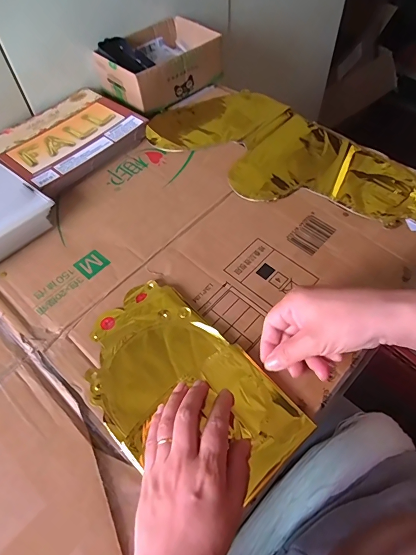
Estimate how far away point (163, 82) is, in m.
0.595
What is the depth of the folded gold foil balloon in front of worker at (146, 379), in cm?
35.7
